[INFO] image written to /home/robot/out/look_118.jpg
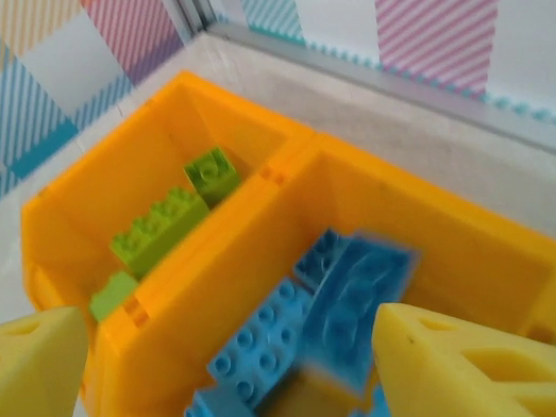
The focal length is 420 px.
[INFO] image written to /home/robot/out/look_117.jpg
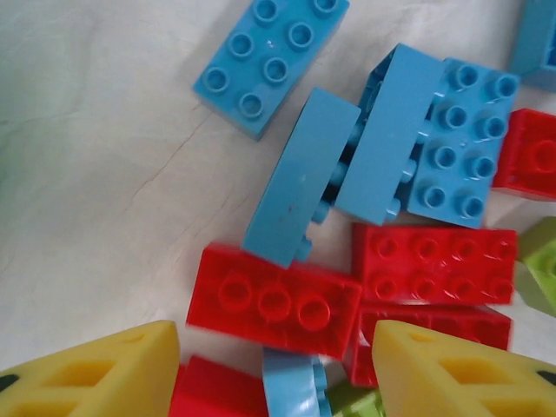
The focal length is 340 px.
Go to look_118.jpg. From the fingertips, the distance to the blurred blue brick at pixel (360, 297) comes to 10.8 centimeters.
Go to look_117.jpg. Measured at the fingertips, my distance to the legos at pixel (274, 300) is 4.1 centimeters.
